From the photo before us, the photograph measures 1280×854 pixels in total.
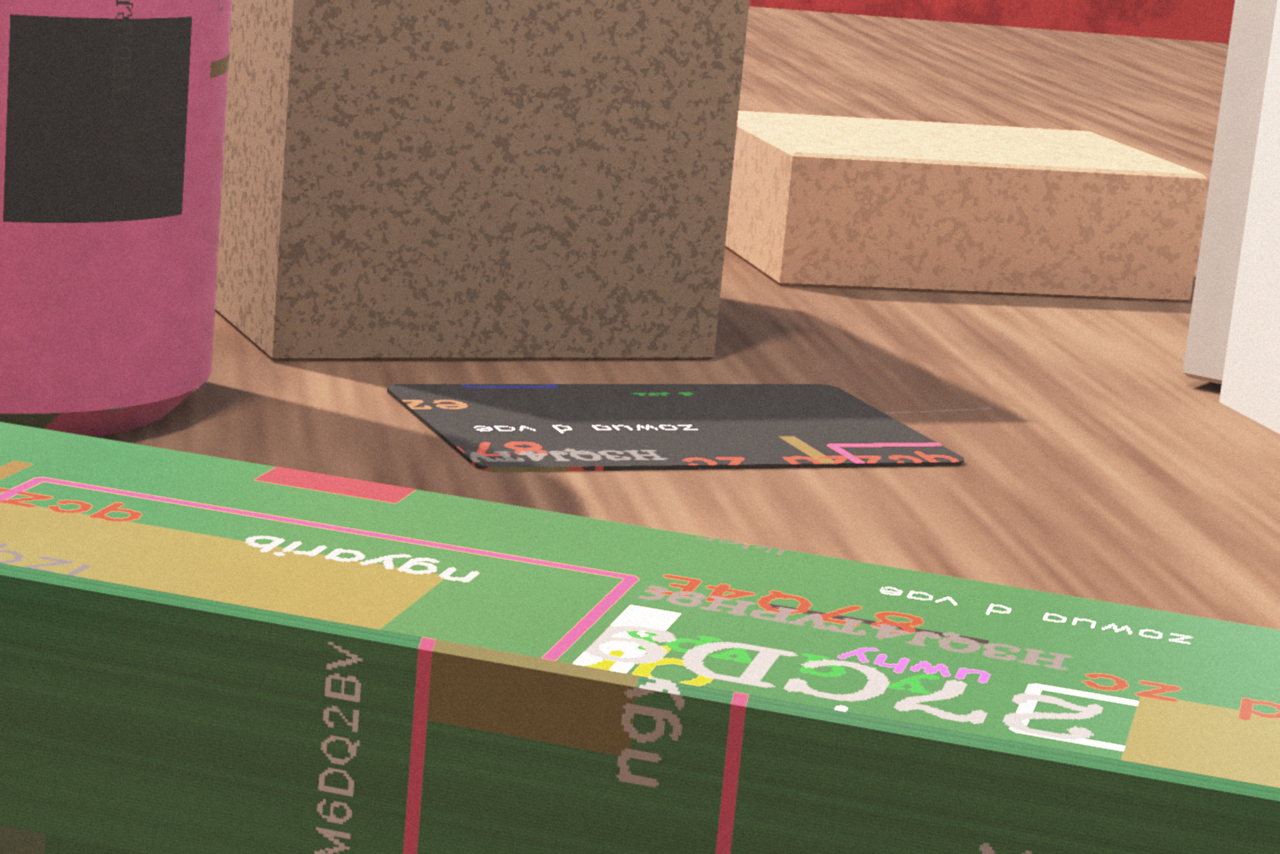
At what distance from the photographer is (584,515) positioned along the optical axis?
0.405 meters

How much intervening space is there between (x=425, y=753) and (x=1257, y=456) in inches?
10.93

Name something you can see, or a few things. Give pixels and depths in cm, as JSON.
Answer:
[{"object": "card", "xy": [665, 427], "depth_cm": 45.9}]

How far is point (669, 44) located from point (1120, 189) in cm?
15.5

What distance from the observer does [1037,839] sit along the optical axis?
0.730 ft

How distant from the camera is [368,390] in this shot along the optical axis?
46.9 centimetres

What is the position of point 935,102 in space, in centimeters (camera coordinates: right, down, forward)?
(10.5, -11.5, 97.2)

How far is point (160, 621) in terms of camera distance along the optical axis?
240 mm

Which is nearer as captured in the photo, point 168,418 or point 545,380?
point 168,418

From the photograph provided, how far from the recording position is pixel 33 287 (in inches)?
15.93

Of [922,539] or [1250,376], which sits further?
[1250,376]

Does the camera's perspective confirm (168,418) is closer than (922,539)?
No

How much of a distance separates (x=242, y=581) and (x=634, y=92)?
10.43 inches

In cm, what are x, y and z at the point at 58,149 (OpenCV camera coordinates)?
(-8.5, -4.1, 40.1)

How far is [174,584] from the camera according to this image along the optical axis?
24.2 centimetres

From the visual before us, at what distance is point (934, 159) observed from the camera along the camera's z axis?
0.601m

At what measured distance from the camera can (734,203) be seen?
63.2cm

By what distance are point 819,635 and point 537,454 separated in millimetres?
192
